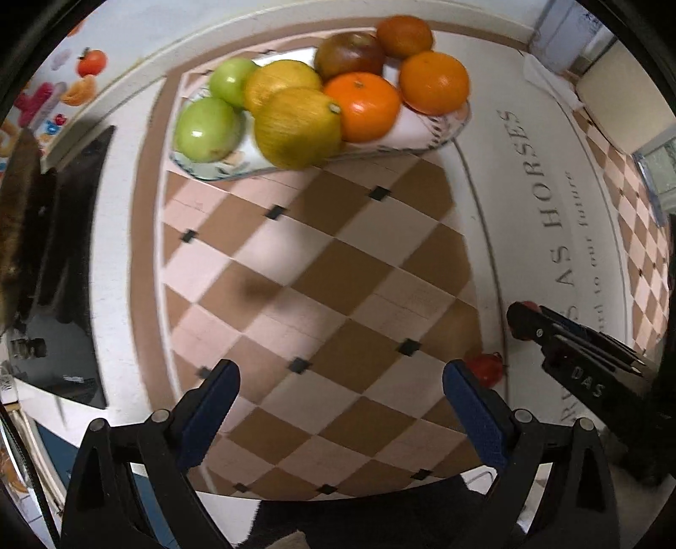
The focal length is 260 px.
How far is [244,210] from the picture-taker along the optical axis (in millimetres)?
196

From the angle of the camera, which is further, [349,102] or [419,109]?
[419,109]

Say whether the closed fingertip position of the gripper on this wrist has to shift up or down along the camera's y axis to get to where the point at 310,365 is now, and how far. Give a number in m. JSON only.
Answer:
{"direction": "down", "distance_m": 0.024}

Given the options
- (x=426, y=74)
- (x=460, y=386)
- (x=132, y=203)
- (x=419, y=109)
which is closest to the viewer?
(x=460, y=386)

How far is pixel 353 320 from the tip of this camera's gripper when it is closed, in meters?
0.057

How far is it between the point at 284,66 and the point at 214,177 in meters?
0.102

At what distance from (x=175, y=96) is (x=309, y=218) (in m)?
0.271

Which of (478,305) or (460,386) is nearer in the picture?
(460,386)

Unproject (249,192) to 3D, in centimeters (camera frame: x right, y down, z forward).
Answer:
(-7.4, -7.8, 19.7)

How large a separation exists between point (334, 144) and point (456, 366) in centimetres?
13.9

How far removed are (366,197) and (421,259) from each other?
0.210ft

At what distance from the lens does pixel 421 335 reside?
18.3 centimetres

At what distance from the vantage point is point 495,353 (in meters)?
0.176

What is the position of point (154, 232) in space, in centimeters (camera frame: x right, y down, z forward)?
(-17.8, -5.2, 20.0)

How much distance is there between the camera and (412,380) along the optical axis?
7.11 inches

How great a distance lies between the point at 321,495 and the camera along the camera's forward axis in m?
0.175

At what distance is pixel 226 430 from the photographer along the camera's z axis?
184 mm

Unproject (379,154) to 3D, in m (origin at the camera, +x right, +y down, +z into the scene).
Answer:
(0.033, -0.109, 0.193)

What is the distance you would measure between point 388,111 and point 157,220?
0.738ft

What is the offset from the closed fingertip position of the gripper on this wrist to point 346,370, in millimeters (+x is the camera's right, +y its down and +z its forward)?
(5, 27, 53)

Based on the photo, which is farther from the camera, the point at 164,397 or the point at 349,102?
the point at 164,397

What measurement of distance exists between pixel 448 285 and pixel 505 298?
0.055 meters

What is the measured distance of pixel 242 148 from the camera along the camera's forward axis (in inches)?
7.58

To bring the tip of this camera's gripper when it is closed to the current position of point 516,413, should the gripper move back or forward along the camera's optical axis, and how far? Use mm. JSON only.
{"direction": "back", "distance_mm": 67}

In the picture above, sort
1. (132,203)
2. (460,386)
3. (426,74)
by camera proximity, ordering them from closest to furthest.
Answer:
(460,386) → (426,74) → (132,203)

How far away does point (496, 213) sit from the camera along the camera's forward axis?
0.612 ft

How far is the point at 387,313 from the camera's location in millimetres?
185
